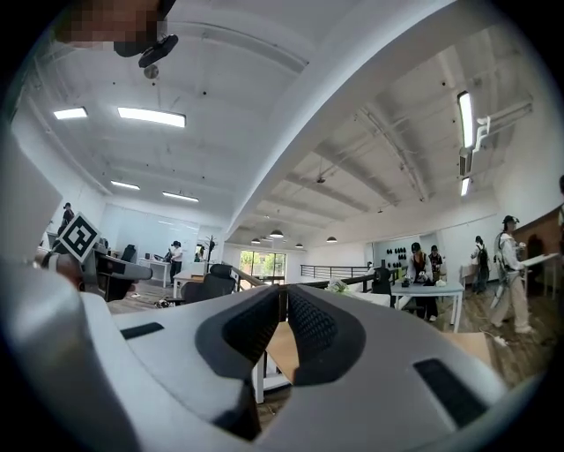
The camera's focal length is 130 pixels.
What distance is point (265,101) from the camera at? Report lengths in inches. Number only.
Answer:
73.2
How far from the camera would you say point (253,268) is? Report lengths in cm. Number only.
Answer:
647.6
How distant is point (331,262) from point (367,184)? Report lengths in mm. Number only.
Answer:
4788
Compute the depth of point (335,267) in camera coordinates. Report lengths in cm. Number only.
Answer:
678.4
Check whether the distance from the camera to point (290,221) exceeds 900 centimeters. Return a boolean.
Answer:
false
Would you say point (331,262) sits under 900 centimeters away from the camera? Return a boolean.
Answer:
true
